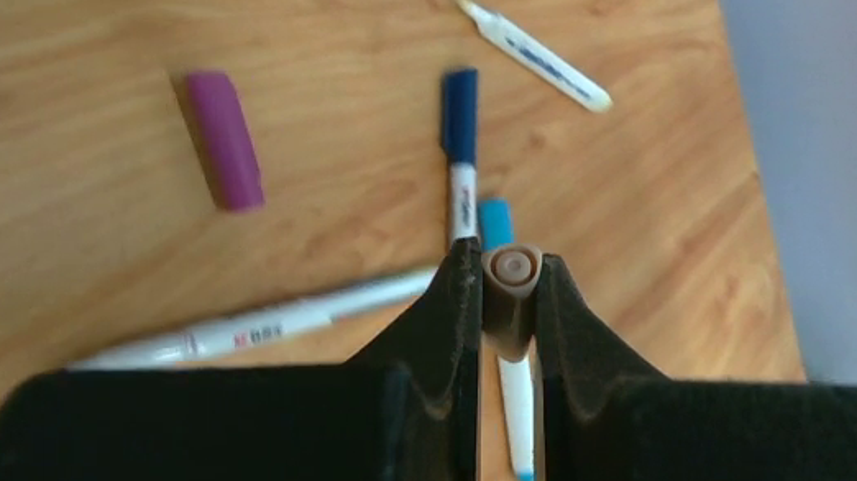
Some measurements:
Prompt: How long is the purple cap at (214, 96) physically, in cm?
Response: About 4.2cm

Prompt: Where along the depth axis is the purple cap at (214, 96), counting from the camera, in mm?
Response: About 184mm

